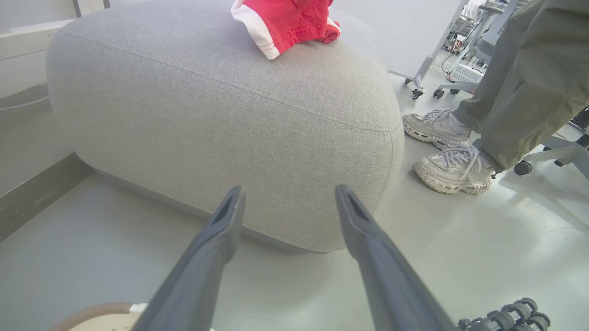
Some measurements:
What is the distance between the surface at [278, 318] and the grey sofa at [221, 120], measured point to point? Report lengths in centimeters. about 35.6 cm
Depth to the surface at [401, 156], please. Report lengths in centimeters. about 31.0 cm
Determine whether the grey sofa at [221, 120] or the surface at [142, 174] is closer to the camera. the grey sofa at [221, 120]
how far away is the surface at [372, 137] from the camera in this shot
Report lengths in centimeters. about 28.0 cm
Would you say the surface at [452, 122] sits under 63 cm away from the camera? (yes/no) no
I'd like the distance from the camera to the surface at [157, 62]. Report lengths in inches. about 11.0 in
